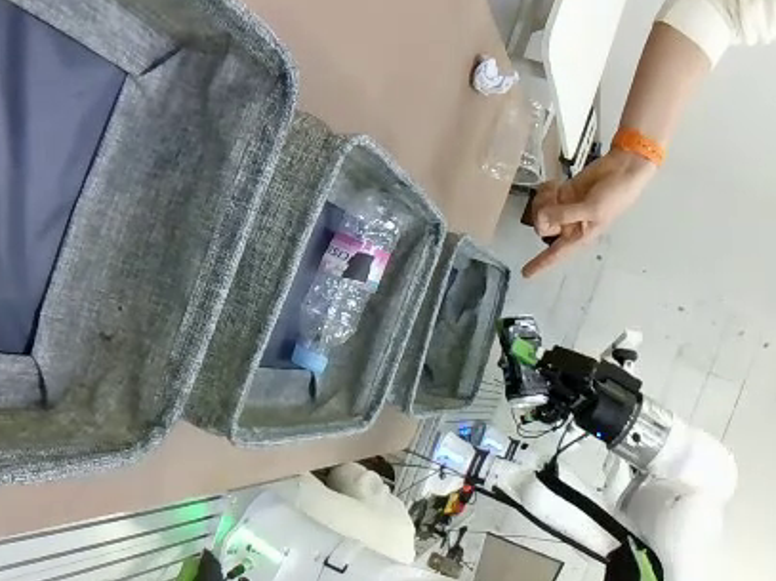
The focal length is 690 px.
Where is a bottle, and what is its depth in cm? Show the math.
Location: (361, 246)
Endpoints: (306, 368), (383, 202)
Apparent size = sqrt((383 - 306)**2 + (368 - 202)**2) = 183 px
Physical size ~ 16.2 cm
Distance from the camera = focal length * physical size / apparent size = 690 * 16.2 / 183 = 61.1 cm
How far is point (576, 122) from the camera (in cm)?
149.1
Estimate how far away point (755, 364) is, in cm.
328.4
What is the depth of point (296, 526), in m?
0.999
